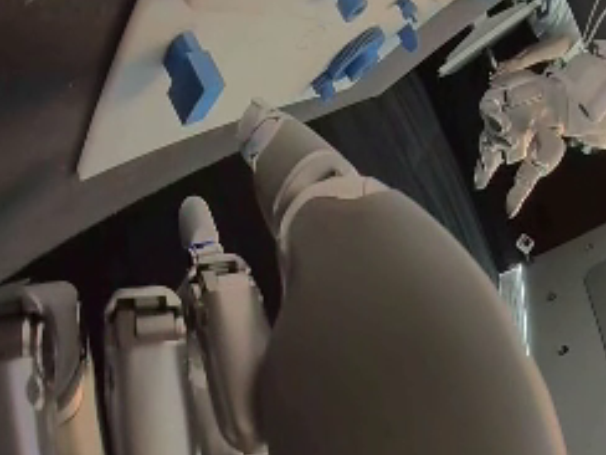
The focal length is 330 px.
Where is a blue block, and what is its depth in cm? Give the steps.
Pixel: (197, 83)
Endpoints: (169, 88), (216, 64)
Apparent span = sqrt((216 - 169)**2 + (88 - 64)**2) = 53 px
True span ~ 2.1 cm
Distance from the camera = focal length * true span / apparent span = 330 * 2.1 / 53 = 13.1 cm
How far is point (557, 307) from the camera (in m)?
1.88
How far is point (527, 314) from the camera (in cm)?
200.5
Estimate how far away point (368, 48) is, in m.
0.28
